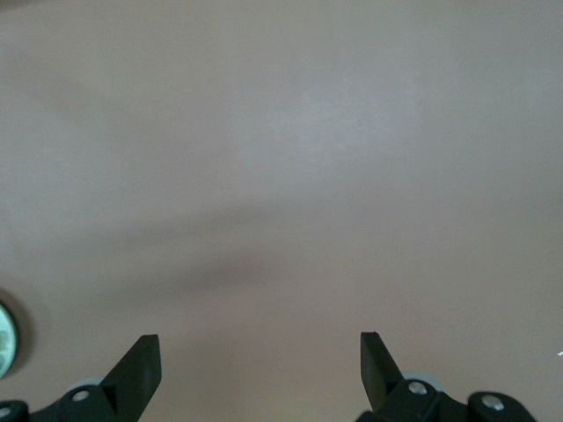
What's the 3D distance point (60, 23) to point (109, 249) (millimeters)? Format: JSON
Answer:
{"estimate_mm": 383}
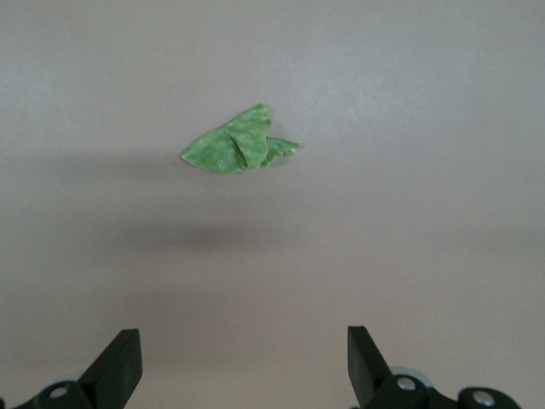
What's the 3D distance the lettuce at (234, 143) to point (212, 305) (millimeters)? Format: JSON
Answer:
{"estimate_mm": 230}
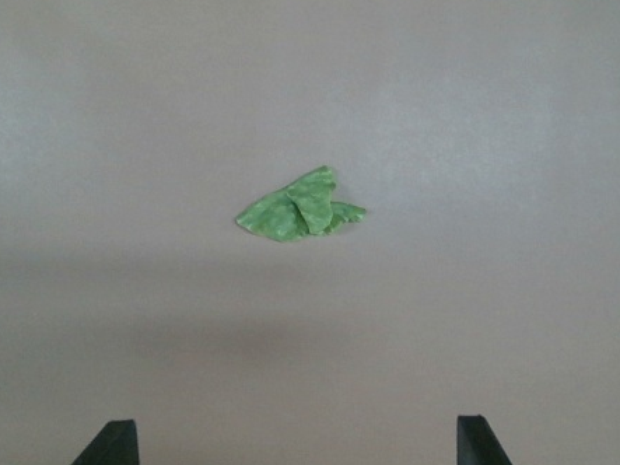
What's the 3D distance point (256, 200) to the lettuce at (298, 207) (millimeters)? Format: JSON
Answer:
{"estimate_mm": 49}
